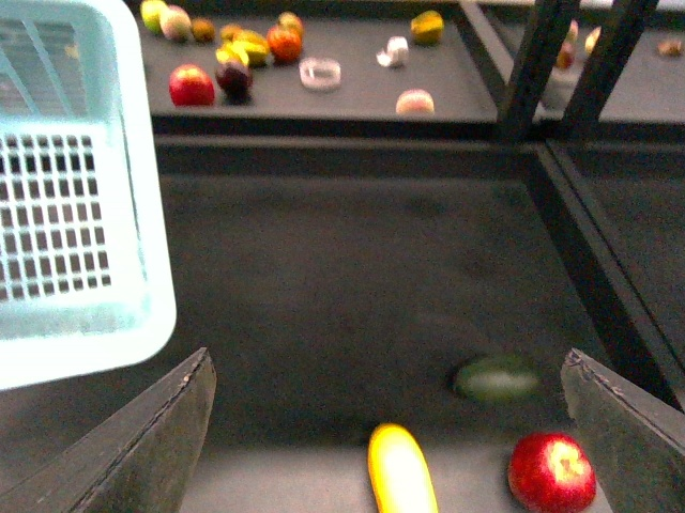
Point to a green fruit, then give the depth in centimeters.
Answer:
[495,376], 46.8 centimeters

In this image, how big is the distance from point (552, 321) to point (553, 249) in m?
0.146

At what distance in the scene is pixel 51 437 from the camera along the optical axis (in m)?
0.449

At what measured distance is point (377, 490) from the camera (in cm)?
40.7

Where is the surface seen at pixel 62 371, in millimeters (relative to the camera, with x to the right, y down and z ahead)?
(-187, 74, 282)

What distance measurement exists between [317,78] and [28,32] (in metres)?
0.778

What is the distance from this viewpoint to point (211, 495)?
0.429 m

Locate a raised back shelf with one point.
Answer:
(353, 107)

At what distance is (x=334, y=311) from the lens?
0.589 m

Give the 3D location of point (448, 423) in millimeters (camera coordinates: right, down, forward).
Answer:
(120, 185, 483)

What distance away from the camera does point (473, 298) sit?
0.611m

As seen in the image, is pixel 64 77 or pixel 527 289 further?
pixel 527 289

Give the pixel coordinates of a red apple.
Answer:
(551, 472)

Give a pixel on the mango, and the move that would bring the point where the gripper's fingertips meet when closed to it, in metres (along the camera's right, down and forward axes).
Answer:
(398, 470), offset (0.044, 0.175, 0.299)

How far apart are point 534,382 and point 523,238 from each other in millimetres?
293

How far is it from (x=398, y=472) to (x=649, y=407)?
36.4 centimetres

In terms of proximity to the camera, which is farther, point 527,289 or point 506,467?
point 527,289

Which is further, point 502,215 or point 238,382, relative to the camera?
point 502,215

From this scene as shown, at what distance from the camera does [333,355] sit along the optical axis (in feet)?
1.775

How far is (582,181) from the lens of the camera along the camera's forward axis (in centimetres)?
71.3

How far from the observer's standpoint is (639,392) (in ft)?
0.265
